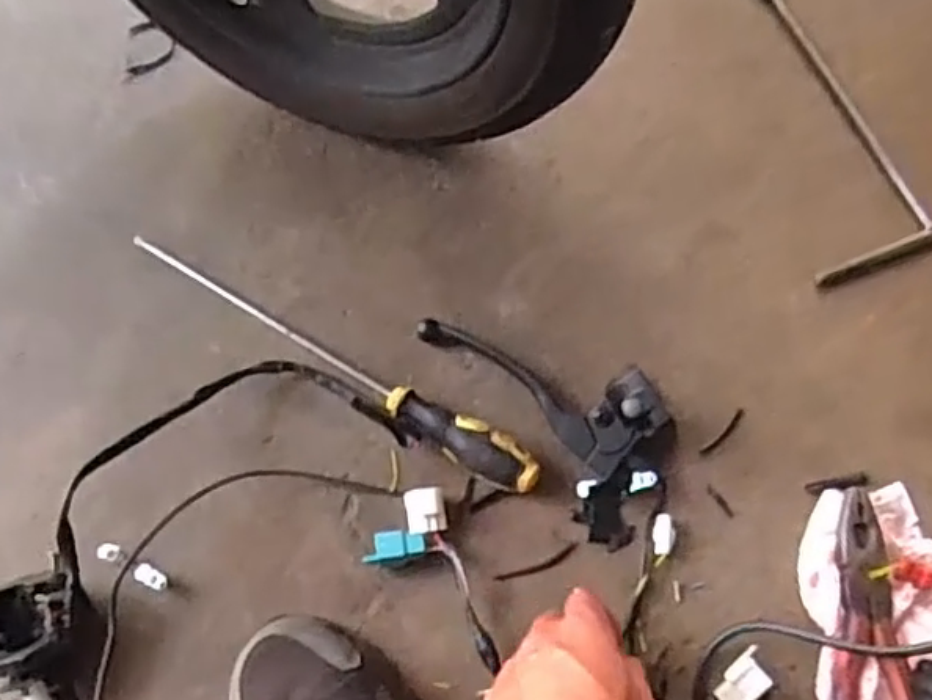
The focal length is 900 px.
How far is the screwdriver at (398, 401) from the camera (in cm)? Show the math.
Edges: (135, 244), (540, 477)
Real span parallel to the image plane ≈ 32.0 cm
Span in pixels = √((540 - 135)² + (477 - 244)²) = 467 px
Distance = focal length · real span / span in pixels = 900 · 32.0 / 467 = 61.7 cm
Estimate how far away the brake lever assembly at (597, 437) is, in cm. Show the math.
Edges: (425, 318), (619, 549)
Real span parallel to the image plane ≈ 20.1 cm
Span in pixels = √((619 - 425)² + (549 - 318)²) = 302 px
Distance = focal length · real span / span in pixels = 900 · 20.1 / 302 = 59.9 cm
